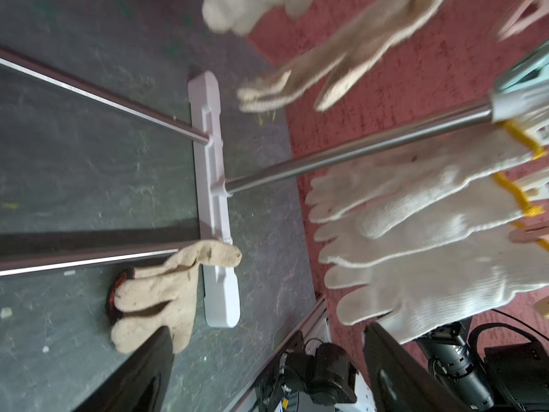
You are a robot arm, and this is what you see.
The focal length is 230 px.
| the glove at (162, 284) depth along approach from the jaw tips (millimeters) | 134 |
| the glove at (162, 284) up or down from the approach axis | down |
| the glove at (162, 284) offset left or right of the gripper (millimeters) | left 120 |
